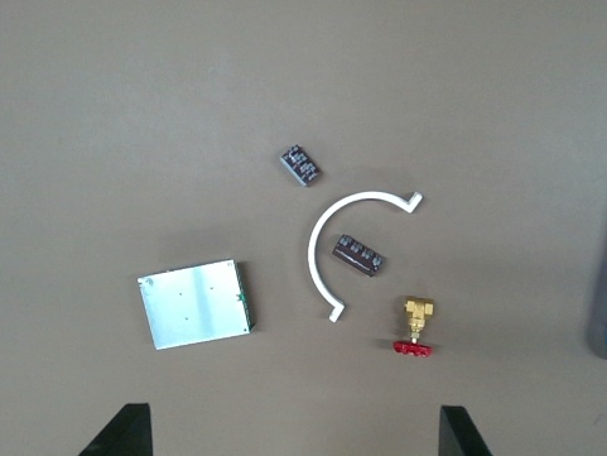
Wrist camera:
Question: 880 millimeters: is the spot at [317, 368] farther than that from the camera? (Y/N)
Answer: N

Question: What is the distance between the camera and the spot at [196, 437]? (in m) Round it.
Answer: 0.69 meters

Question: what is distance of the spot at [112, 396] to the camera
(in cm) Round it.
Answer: 70 centimeters

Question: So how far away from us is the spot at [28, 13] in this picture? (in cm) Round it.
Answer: 66 centimeters

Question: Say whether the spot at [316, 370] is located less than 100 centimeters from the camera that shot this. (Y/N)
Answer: Y

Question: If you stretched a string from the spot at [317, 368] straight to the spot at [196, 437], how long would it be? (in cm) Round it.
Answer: 20 centimeters

